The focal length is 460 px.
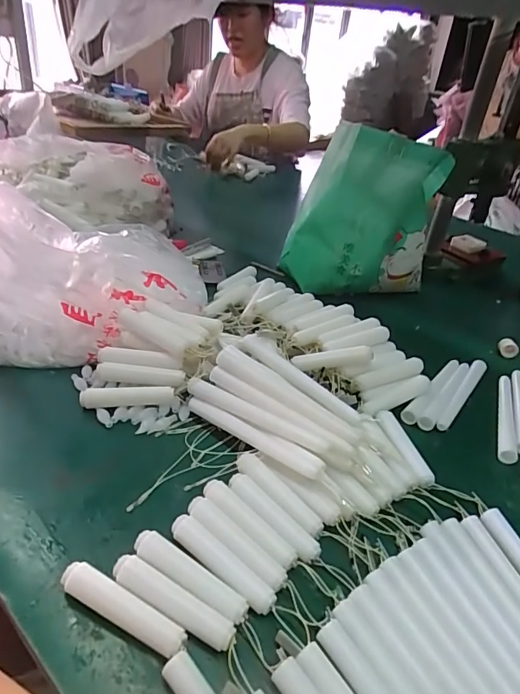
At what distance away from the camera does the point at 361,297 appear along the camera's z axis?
766mm

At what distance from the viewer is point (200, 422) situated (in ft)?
1.519

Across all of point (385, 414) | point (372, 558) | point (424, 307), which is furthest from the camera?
point (424, 307)

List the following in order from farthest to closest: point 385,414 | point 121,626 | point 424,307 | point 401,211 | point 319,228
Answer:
point 424,307 > point 319,228 > point 401,211 > point 385,414 > point 121,626

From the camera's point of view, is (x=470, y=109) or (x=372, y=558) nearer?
(x=372, y=558)

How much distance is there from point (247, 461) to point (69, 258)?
24.8cm

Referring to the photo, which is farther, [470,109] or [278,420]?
[470,109]

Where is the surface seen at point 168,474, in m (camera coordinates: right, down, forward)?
(-0.080, 0.111, 0.403)

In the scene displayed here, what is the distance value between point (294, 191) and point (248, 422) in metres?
0.927

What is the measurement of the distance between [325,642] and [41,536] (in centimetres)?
21.7

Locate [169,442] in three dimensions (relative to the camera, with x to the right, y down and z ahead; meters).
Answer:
(-0.086, 0.092, 0.442)

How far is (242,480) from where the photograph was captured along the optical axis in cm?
38.7

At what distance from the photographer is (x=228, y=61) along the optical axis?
55.13 inches

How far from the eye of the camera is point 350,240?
2.232 feet

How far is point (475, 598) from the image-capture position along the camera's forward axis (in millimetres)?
326

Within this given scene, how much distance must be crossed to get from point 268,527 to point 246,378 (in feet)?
0.476

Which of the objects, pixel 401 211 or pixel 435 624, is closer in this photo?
pixel 435 624

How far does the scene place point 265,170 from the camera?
134.1cm

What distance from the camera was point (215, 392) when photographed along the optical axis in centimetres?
45.8

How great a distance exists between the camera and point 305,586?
333mm

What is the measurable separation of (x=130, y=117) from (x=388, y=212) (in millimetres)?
787

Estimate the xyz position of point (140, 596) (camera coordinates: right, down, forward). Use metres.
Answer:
(-0.078, 0.164, 0.303)

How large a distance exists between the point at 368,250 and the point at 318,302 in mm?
112
